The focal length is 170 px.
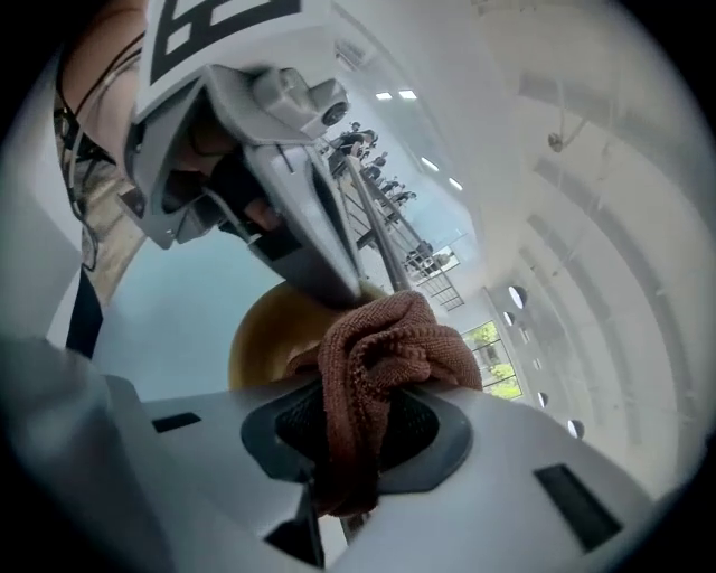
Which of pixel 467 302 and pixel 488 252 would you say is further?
pixel 467 302

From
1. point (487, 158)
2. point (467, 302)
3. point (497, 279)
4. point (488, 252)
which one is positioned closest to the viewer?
point (487, 158)

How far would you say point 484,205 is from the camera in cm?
270.0

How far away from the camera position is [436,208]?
537.8 cm

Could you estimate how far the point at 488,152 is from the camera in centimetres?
180.8

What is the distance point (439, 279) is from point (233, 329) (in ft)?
18.601

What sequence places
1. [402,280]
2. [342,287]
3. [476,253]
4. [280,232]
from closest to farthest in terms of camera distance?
1. [280,232]
2. [342,287]
3. [402,280]
4. [476,253]

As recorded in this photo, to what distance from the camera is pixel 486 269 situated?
4.945 metres

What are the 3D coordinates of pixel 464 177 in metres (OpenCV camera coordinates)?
(1.688, -1.739, 2.208)

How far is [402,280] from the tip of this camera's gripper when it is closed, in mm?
718

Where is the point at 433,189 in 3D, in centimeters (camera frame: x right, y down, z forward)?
(266.0, -346.9, 541.5)

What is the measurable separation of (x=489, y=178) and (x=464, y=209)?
9.735 feet

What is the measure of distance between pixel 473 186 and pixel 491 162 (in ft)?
1.666

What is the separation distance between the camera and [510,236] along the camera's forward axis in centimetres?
348.5

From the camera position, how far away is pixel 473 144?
1.731 m

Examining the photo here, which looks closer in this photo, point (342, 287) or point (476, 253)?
point (342, 287)

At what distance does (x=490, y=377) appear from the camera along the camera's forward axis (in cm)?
515.9

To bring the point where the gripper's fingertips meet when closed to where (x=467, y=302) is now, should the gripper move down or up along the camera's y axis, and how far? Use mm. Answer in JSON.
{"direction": "down", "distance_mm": 779}

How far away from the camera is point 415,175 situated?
222.94 inches

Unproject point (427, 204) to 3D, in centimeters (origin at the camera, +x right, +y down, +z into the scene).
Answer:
(242.3, -289.8, 551.7)

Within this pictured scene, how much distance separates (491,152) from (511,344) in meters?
6.630

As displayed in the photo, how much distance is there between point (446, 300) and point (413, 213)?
3823 mm

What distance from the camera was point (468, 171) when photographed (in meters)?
2.118

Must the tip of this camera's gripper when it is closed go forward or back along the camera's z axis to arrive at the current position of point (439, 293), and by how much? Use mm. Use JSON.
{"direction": "forward", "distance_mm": 5826}

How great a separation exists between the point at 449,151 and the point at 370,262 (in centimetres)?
240.1

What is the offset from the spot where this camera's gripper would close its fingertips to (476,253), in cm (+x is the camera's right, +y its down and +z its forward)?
(367.3, -103.9, 460.7)

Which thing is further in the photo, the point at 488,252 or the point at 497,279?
the point at 497,279
